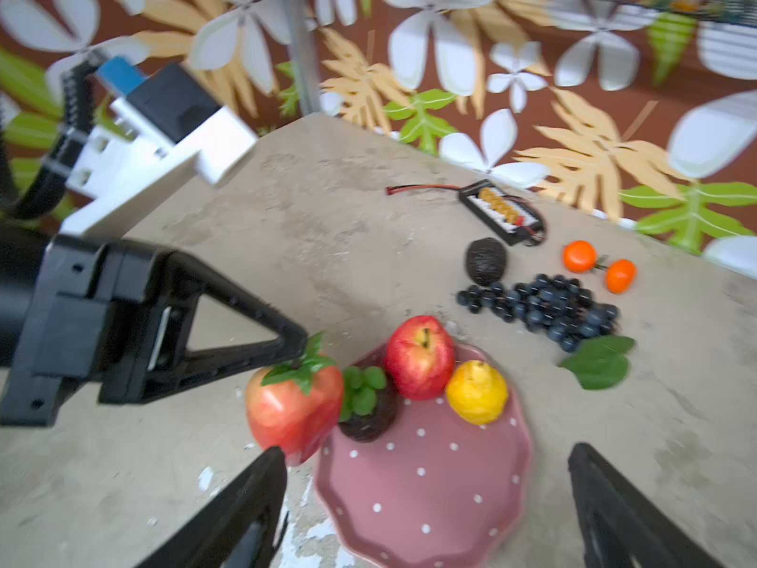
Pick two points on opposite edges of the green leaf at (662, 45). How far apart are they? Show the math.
Real span ≈ 4.7 cm
Edge pixels: (648, 38), (682, 55)
Span in pixels = √((682 - 648)² + (55 - 38)²) = 38 px
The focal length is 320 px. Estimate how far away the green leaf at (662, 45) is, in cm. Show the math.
Distance from the camera = focal length × real span / span in pixels = 320 × 4.7 / 38 = 39.6 cm
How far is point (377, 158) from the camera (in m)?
0.639
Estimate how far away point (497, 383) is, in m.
0.291
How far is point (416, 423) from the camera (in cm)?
31.2
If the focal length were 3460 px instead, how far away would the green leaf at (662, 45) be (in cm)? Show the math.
Distance from the camera = focal length × real span / span in pixels = 3460 × 4.7 / 38 = 427.9 cm
